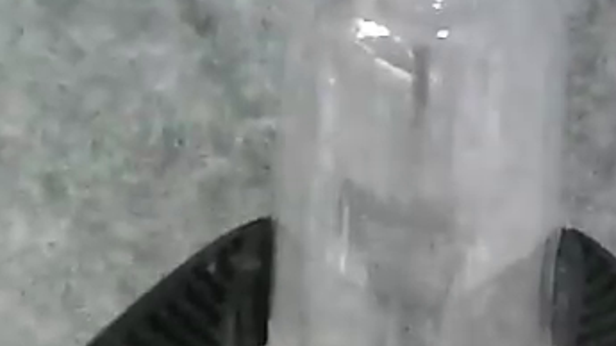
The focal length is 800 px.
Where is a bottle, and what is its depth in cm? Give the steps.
Position in the image: (386, 254)
Opposite edges: (276, 179), (557, 185)
Span in the image = sqrt((557 - 276)**2 + (185 - 179)**2) = 281 px
Real span ~ 4.9 cm
Distance = focal length * real span / span in the image = 800 * 4.9 / 281 = 14.0 cm
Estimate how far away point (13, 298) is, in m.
0.14
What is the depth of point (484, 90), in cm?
13.0
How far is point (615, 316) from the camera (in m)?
0.11
